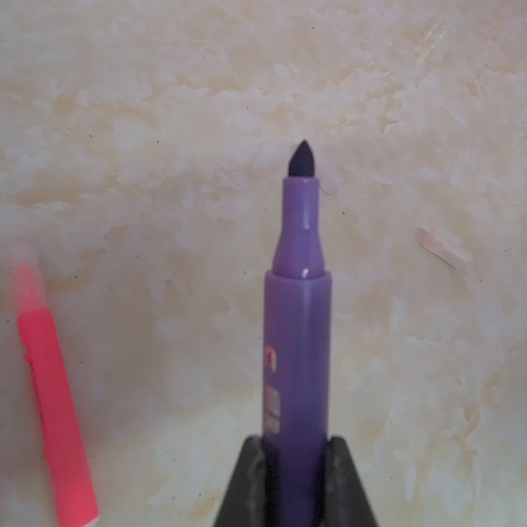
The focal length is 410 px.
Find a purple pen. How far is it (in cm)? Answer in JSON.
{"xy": [297, 293], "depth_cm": 8.5}
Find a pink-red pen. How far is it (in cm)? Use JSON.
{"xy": [66, 460], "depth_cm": 18.2}
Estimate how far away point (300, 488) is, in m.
0.076
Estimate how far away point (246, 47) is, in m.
0.338
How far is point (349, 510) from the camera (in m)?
0.069
